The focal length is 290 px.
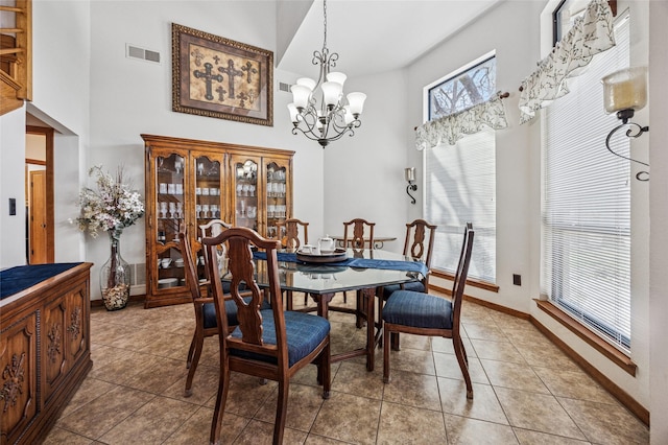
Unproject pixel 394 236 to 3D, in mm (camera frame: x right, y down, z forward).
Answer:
(927, 218, 4438)

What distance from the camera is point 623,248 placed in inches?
70.1

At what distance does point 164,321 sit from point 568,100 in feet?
13.8

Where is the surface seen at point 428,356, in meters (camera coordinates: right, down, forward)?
(0.73, 1.03, 2.21)

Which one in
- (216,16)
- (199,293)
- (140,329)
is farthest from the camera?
(216,16)

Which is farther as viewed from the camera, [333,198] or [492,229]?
[333,198]

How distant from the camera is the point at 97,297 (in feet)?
11.2

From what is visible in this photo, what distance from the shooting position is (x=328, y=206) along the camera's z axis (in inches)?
187

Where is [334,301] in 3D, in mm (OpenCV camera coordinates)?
(6, 979, 3568)

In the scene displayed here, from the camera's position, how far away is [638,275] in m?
1.61

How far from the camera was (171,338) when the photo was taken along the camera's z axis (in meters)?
2.54

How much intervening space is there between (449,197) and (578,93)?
1805 mm

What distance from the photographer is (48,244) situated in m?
3.10

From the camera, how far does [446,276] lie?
12.5 ft

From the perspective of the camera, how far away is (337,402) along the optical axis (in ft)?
5.49

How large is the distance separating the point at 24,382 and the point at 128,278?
2.39 m

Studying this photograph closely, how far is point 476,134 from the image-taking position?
3475 millimetres

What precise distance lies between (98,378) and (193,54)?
3789mm

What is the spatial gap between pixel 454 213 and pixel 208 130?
351 cm

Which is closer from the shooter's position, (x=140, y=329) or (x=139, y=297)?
(x=140, y=329)

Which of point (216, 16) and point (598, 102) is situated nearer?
point (598, 102)

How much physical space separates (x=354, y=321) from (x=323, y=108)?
2.07 metres

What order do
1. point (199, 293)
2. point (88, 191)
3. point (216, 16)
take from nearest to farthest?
point (199, 293), point (88, 191), point (216, 16)
